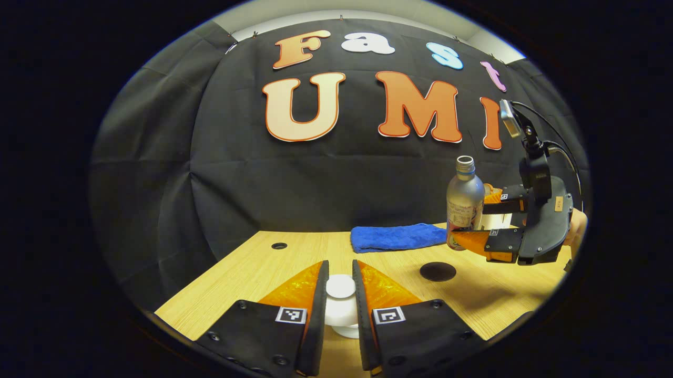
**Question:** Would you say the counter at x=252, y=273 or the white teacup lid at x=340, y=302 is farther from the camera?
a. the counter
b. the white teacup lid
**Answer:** a.

